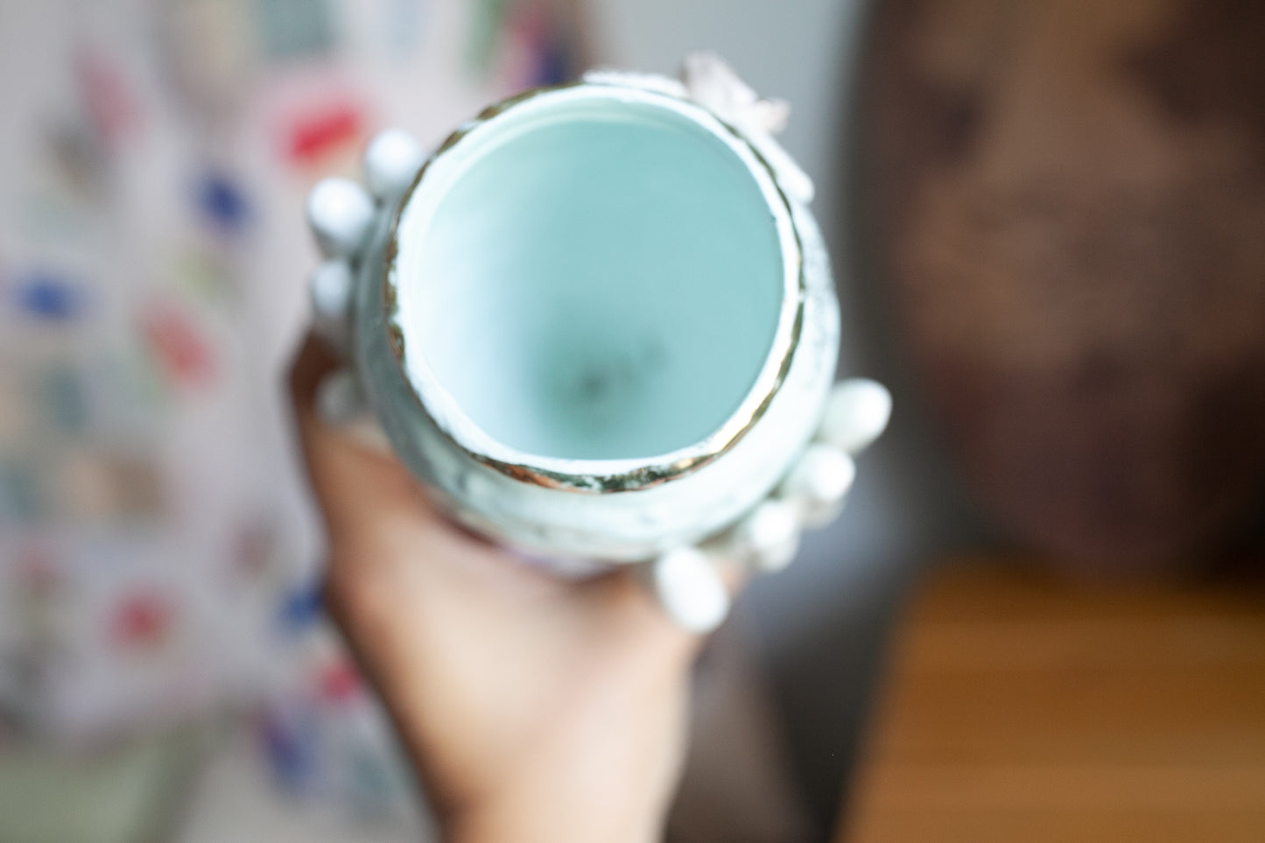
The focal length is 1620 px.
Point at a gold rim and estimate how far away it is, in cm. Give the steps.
Pixel: (650, 467)
Endpoints: (400, 198), (745, 433)
Size in pixels = √((745 - 400)² + (433 - 198)²) = 417 px
Actual size ≈ 6.9 cm
Distance = focal length × actual size / size in pixels = 1620 × 6.9 / 417 = 26.8 cm
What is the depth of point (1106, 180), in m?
0.49
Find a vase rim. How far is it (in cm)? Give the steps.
Pixel: (608, 467)
Endpoints: (491, 467), (745, 136)
Size in pixels = √((745 - 491)² + (467 - 136)²) = 417 px
Actual size ≈ 6.9 cm
Distance = focal length × actual size / size in pixels = 1620 × 6.9 / 417 = 26.8 cm
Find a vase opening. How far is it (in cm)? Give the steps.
Pixel: (591, 276)
Endpoints: (397, 314), (792, 238)
Size in pixels = √((792 - 397)² + (314 - 238)²) = 402 px
Actual size ≈ 7.8 cm
Distance = focal length × actual size / size in pixels = 1620 × 7.8 / 402 = 31.4 cm
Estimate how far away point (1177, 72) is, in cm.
47.0
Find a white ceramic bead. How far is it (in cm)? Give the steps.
Pixel: (332, 298)
Endpoints: (330, 258), (337, 346)
Size in pixels = √((337 - 330)² + (346 - 258)²) = 88 px
Actual size ≈ 1.7 cm
Distance = focal length × actual size / size in pixels = 1620 × 1.7 / 88 = 31.3 cm
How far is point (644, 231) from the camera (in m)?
0.32
